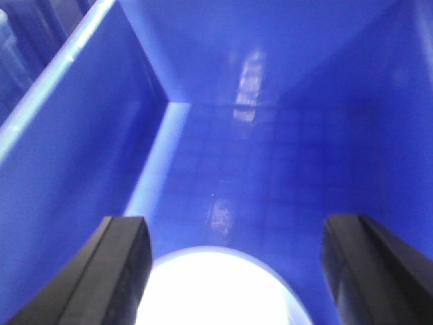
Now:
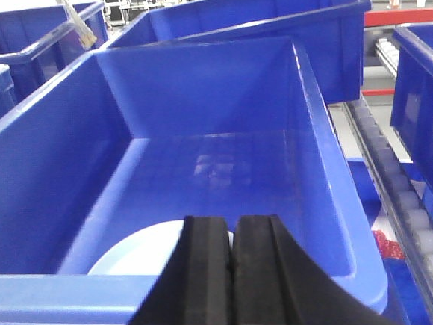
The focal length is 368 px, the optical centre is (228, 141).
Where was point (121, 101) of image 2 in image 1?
[154, 58]
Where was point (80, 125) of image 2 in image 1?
[104, 105]
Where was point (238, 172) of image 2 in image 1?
[306, 178]
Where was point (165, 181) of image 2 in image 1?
[211, 180]
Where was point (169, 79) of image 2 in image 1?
[219, 35]
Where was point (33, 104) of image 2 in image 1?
[36, 104]
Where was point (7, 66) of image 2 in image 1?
[3, 14]
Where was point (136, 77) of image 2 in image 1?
[176, 29]
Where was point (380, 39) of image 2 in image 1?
out of view
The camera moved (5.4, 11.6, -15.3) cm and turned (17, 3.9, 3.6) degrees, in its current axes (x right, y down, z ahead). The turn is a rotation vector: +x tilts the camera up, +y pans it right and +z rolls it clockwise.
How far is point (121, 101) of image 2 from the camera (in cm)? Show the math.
Match in image 1: (154, 58)
Lens distortion: small
Corrected for the turn = (154, 58) rotated by (-17, -3.9, -3.6) degrees = (128, 174)
Parallax in y = 174 - 101 = 73 px
Pixels from centre = 174 - 141 = 33 px
Depth = (focal length * move down - pixels from centre * move ahead) / parallax = (368 * 11.6 - 33 * (-15.3)) / 73 = (4268.8 - (-504.9)) / 73 = 4773.7 / 73 = 65.4 cm
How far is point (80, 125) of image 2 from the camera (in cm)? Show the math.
Match in image 1: (104, 105)
Lens distortion: small
Corrected for the turn = (104, 105) rotated by (-17, -3.9, -3.6) degrees = (74, 225)
Parallax in y = 225 - 125 = 100 px
Pixels from centre = 225 - 141 = 84 px
Depth = (focal length * move down - pixels from centre * move ahead) / parallax = (368 * 11.6 - 84 * (-15.3)) / 100 = (4268.8 - (-1285.2)) / 100 = 5554 / 100 = 55.5 cm
